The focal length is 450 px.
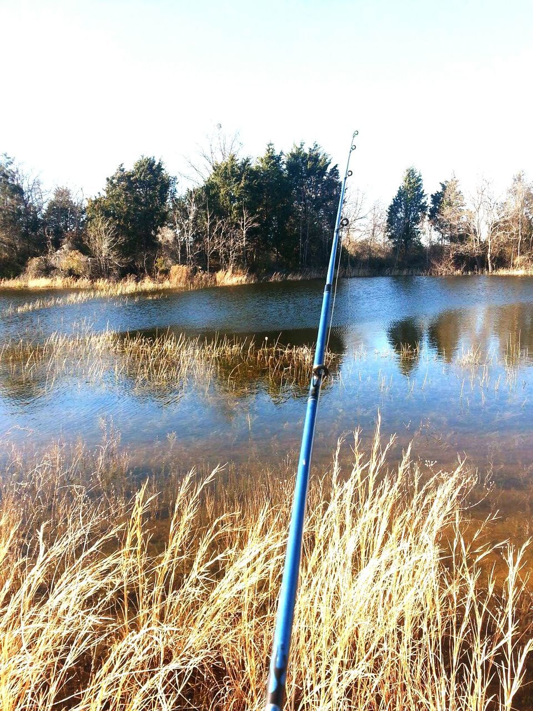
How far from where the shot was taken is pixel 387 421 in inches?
309

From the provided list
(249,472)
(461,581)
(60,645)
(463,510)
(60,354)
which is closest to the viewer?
(60,645)

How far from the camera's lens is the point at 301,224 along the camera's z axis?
40000mm

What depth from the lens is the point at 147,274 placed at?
32656 mm

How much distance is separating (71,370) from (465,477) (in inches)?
370

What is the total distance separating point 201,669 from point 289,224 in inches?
1549

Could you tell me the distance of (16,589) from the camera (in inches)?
137

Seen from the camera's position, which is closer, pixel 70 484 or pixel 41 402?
pixel 70 484

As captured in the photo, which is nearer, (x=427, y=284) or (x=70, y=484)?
(x=70, y=484)

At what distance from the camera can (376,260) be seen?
145 feet

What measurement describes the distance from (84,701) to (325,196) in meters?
43.4

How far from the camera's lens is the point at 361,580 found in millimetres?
2559

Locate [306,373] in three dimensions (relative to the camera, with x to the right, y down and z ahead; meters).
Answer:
(0.99, 0.45, 11.24)

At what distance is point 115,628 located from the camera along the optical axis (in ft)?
10.6

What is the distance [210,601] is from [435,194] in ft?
176

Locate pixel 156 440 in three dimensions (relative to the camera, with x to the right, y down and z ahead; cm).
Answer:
(-176, 136, 720)

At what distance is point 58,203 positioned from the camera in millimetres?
34969

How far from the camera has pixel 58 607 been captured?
2889mm

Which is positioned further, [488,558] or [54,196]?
[54,196]

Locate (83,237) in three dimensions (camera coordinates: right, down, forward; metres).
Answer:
(-13.62, -8.78, 33.59)

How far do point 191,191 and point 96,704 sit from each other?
3547cm

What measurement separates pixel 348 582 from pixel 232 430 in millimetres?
5134

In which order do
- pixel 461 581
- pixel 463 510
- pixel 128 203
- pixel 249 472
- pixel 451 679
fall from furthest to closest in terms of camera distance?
1. pixel 128 203
2. pixel 249 472
3. pixel 463 510
4. pixel 461 581
5. pixel 451 679
